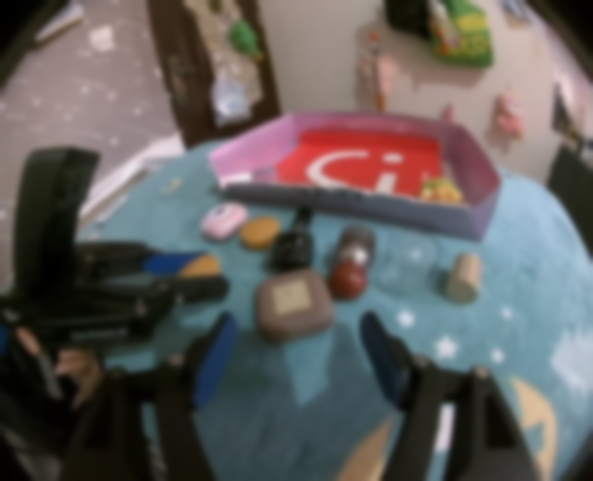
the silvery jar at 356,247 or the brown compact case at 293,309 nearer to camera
brown compact case
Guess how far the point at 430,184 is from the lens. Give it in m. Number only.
0.187
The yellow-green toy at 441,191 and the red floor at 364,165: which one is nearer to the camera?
yellow-green toy
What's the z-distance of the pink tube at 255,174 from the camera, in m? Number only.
0.268
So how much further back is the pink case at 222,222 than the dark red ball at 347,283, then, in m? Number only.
0.072
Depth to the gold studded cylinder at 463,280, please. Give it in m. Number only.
0.119
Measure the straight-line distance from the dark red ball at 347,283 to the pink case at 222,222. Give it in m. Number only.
0.137
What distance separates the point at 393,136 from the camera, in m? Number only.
0.311
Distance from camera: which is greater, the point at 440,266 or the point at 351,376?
point at 440,266
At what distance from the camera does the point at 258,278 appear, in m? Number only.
0.182
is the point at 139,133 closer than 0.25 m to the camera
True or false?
False.
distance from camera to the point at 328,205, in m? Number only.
0.218
